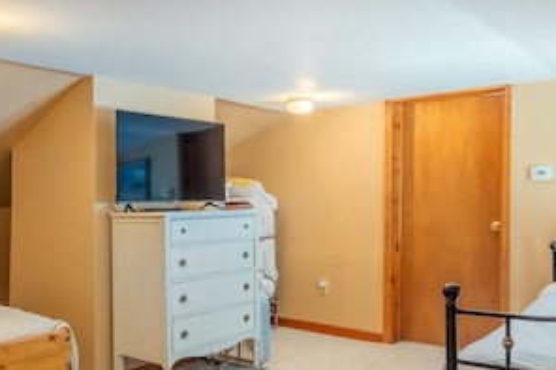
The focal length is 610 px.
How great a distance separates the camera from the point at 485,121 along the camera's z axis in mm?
4844

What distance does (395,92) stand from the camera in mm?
4711

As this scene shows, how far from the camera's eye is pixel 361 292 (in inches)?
202

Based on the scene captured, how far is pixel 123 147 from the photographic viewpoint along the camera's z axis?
12.4 feet

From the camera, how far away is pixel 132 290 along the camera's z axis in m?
3.64

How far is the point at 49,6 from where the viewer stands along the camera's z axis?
2.45 meters

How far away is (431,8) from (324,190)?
2.93m

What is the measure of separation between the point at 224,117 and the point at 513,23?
2799mm

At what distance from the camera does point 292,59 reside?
348cm

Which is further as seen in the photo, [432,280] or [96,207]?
[432,280]

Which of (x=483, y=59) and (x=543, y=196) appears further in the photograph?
(x=543, y=196)

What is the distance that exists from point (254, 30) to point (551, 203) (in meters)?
2.60

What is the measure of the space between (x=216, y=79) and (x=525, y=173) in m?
2.25

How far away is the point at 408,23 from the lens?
9.28 ft

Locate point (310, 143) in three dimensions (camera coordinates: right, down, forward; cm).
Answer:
(28, -35, 553)

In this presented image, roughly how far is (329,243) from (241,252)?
1528mm

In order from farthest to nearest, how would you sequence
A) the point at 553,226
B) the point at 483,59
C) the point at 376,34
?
the point at 553,226 → the point at 483,59 → the point at 376,34

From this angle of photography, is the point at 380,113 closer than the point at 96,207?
No

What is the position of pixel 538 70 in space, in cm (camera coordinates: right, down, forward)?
(159, -69, 401)

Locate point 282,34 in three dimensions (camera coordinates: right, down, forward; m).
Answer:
(0.01, -0.69, 2.97)

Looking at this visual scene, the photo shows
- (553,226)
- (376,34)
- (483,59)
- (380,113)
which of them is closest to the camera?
(376,34)

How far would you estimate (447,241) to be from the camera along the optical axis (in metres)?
4.97

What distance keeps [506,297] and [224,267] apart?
82.6 inches
